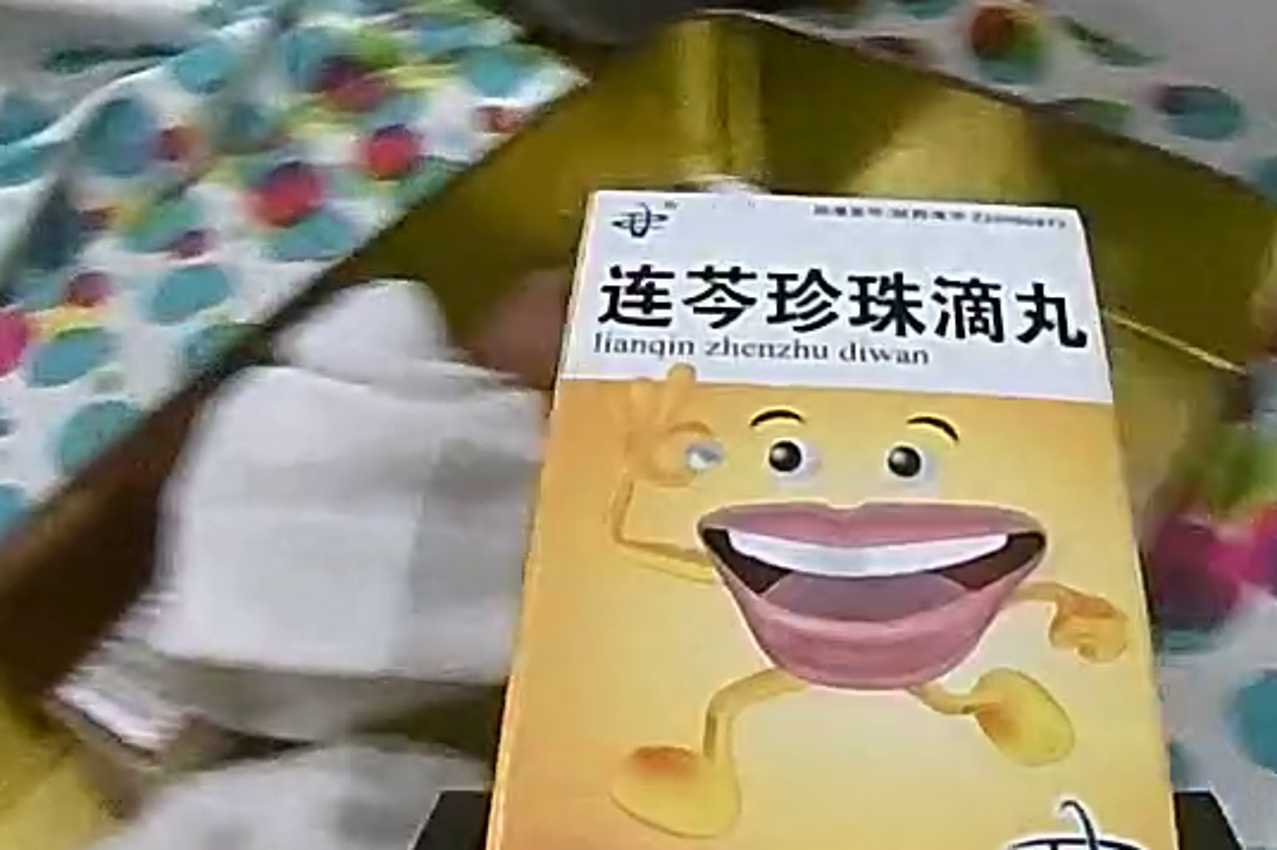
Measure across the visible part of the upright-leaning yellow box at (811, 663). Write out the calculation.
Real span ≈ 5.1 cm
Endpoints: (515, 650), (1151, 678)
Apparent span = √((1151 − 515)² + (678 − 650)²) = 637 px
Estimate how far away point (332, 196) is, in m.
0.367
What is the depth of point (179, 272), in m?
0.348
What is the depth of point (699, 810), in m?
0.104
